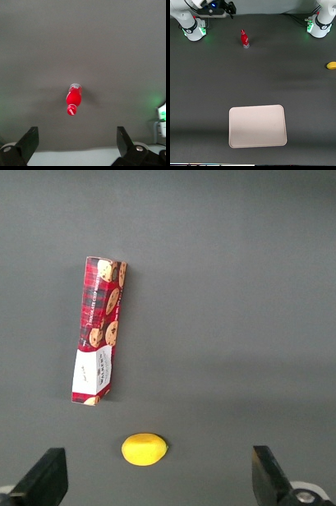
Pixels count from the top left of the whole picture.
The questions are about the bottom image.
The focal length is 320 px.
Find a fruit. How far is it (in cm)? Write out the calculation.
Position in the image: (144, 449)
Opposite edges: (121, 449), (168, 449)
Apparent span = 168 - 121 = 47 px
True span: about 8.3 cm
Depth = focal length * true span / apparent span = 320 * 8.3 / 47 = 56.5 cm
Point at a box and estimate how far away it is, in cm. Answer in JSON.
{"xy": [99, 329], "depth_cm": 48.4}
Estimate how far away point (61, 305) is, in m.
0.538
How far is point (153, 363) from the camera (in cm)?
56.7
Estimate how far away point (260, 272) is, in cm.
53.4
